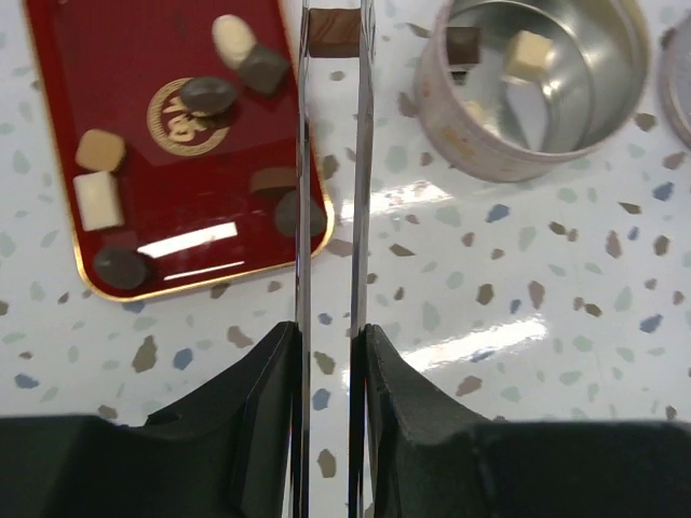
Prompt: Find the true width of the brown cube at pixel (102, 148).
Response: 2.9 cm

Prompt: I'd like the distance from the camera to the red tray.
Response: 29.2 cm

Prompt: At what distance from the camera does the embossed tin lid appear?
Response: 32.3 cm

